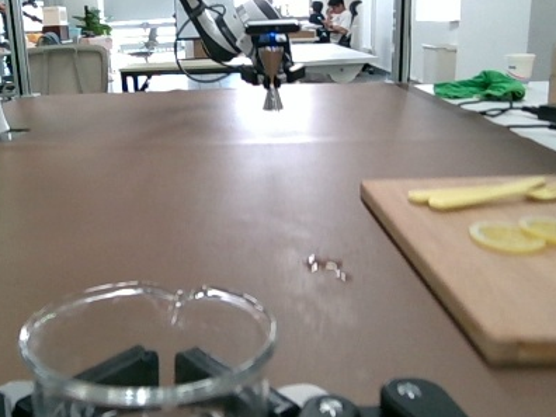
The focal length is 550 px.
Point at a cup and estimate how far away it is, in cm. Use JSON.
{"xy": [152, 392], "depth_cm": 10.8}
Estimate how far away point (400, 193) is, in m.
0.58
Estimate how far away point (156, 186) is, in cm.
71.3
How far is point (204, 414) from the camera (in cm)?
10.7
